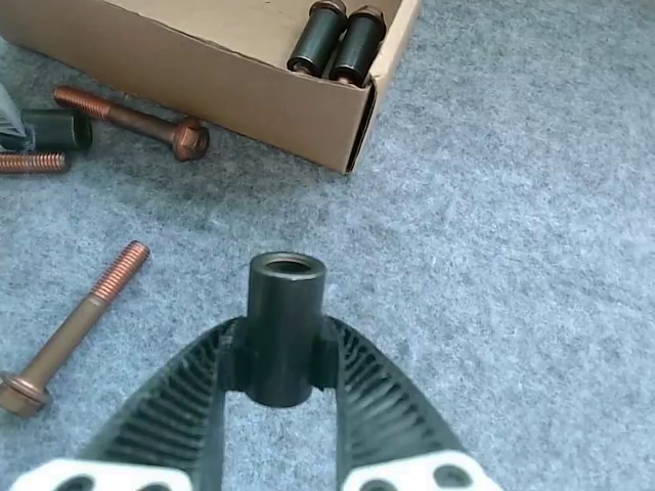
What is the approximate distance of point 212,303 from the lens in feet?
0.66

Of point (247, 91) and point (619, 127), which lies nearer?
point (247, 91)

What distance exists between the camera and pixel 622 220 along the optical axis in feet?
0.75

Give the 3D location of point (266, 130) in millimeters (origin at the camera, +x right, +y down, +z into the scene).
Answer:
(-31, -52, 211)

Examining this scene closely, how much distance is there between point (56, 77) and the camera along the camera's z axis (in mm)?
235

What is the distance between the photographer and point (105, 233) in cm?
20.8

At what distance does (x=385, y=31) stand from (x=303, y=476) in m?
0.21

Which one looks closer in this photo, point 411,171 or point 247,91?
point 247,91

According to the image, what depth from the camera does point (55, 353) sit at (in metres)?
0.17

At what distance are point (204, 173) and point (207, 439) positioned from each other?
161 millimetres

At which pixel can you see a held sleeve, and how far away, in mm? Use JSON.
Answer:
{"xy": [285, 318], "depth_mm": 110}

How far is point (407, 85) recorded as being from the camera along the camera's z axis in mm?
250

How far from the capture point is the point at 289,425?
18.3 centimetres

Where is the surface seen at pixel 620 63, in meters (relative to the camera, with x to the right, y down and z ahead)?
(0.166, -0.106, 0.269)

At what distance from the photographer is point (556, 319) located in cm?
20.8

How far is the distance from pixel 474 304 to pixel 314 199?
88mm

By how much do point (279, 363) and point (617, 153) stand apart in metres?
0.22
